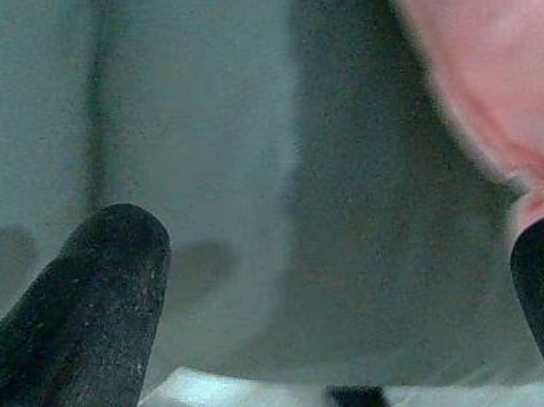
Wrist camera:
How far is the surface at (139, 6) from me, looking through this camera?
The camera is 8.7 inches from the surface at (139, 6).
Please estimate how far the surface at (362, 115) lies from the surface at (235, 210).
2.3 inches or so.
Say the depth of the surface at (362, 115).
It's roughly 8.0 inches from the lens.
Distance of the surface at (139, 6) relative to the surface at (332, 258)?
Just about 4.9 inches.
